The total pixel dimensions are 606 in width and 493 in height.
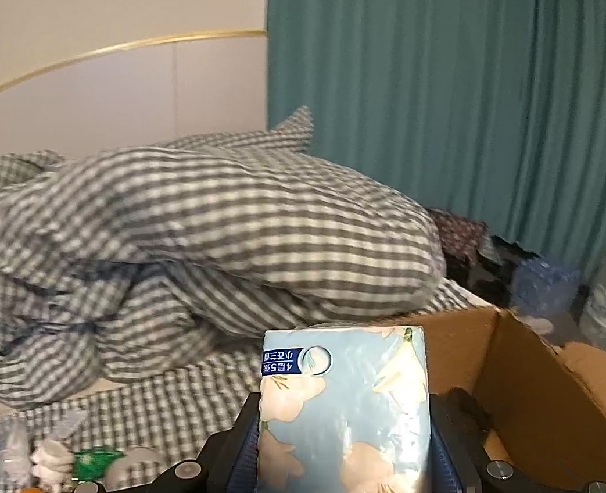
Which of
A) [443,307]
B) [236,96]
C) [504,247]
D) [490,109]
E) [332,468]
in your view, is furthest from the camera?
[504,247]

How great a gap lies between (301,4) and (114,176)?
1236 millimetres

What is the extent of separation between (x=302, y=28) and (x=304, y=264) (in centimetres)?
126.7

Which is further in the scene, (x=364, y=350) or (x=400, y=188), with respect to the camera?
(x=400, y=188)

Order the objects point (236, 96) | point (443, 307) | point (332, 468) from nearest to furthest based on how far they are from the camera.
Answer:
1. point (332, 468)
2. point (443, 307)
3. point (236, 96)

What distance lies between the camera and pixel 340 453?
0.08 metres

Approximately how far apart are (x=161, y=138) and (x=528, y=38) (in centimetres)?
207.2

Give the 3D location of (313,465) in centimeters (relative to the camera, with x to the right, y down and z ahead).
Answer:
(0.2, 5.7, 8.2)

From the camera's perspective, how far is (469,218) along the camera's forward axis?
76.30 inches

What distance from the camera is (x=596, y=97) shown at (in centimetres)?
137.6

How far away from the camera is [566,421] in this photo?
0.24 m

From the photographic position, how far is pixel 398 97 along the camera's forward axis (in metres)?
1.57

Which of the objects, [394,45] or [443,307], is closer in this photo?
[443,307]

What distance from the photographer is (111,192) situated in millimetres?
360

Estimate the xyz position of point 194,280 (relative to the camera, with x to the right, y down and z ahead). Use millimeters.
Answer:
(-132, 38, 425)

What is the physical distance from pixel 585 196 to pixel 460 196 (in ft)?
2.55

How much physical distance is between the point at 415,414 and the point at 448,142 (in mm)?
1970

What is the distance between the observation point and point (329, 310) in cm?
36.1

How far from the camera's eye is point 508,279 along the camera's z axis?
5.731 feet

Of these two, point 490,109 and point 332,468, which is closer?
point 332,468

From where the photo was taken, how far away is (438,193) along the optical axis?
6.381 ft

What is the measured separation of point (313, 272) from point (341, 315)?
0.06 metres

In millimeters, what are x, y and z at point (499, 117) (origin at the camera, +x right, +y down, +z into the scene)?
(1112, -810, 1793)
